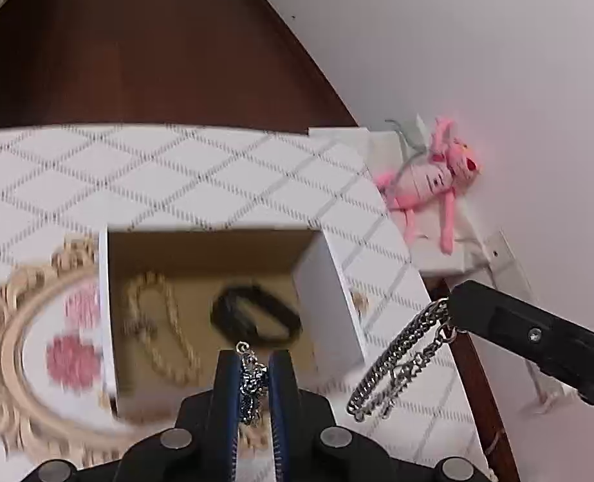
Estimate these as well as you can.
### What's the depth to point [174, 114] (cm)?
Approximately 112.1 cm.

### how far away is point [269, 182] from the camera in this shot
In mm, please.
Approximately 440 mm.

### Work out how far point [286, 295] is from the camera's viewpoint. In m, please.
Approximately 0.360 m.

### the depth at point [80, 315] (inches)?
Approximately 10.8 in.

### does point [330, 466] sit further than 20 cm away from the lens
No.

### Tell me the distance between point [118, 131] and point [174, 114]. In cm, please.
Approximately 79.1 cm.

